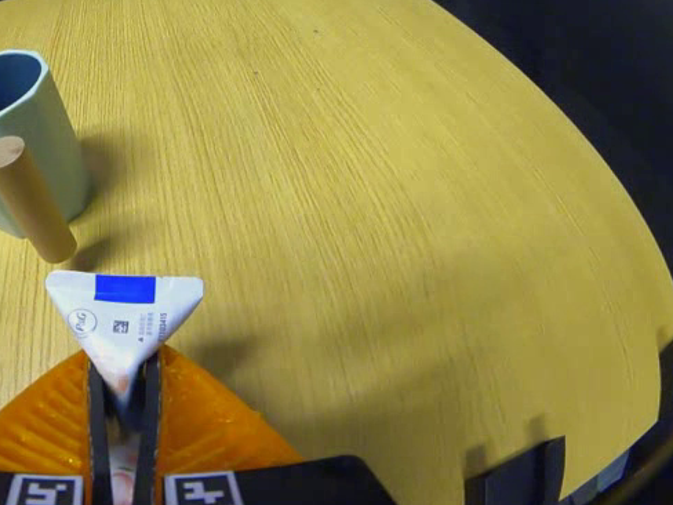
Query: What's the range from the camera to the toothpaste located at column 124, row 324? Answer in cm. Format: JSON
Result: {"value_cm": 12.3}
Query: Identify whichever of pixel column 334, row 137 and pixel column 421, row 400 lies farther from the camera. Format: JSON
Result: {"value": "pixel column 334, row 137"}
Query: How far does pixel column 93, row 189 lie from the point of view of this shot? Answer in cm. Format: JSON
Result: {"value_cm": 24.4}
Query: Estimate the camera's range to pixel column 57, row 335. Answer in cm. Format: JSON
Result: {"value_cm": 19.2}
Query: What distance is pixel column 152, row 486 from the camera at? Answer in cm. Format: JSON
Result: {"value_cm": 7.5}
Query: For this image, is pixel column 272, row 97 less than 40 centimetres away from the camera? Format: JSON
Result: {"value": true}
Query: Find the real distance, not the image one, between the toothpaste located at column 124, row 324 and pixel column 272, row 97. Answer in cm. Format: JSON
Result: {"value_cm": 24.9}
